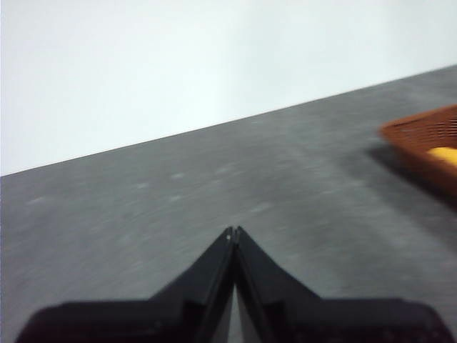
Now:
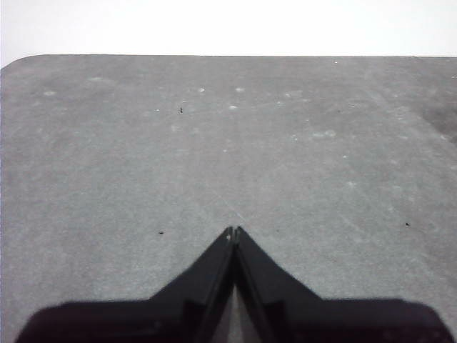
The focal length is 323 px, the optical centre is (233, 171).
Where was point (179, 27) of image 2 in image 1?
[108, 125]
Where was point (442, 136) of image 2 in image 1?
[357, 183]
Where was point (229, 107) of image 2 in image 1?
[173, 199]
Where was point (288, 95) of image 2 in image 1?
[222, 171]
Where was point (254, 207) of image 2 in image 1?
hidden
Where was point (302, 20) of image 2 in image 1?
[218, 93]
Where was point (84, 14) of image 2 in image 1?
[10, 136]
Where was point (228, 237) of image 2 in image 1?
on the gripper
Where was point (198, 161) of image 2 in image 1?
[157, 272]
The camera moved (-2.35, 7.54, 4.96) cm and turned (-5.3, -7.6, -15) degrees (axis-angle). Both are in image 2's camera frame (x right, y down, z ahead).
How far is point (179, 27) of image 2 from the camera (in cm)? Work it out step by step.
In image 1: (108, 125)
Lens distortion: small
Corrected for the turn = (108, 125) rotated by (5.3, 7.6, 15) degrees = (172, 72)
Disparity in y = 72 - 27 = 45 px
Pixels from centre = 72 - 171 = -99 px
Depth = (focal length × move down - pixels from centre × move ahead) / disparity = (323 × 7.54 - (-99) × 4.96) / 45 = (2435.42 - (-491.04)) / 45 = 2926.46 / 45 = 65.0 cm
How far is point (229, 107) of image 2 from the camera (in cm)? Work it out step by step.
In image 1: (173, 199)
Lens distortion: small
Corrected for the turn = (173, 199) rotated by (5.3, 7.6, 15) degrees = (215, 158)
Disparity in y = 158 - 107 = 51 px
Pixels from centre = 158 - 171 = -13 px
Depth = (focal length × move down - pixels from centre × move ahead) / disparity = (323 × 7.54 - (-13) × 4.96) / 51 = (2435.42 - (-64.48)) / 51 = 2499.9 / 51 = 49.0 cm
